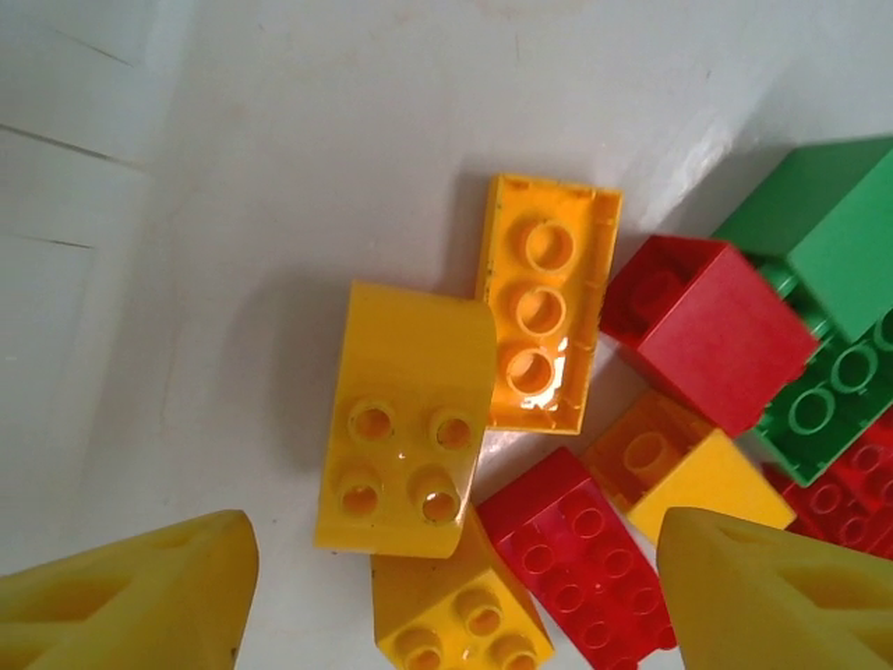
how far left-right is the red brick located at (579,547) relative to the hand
Something like 34 mm right.

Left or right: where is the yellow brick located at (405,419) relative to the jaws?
Pretty sure it's left.

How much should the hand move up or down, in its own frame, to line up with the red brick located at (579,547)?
It's 42 mm down.

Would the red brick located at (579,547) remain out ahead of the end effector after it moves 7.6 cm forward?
no

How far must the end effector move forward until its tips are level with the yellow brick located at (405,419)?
Close to 22 mm.

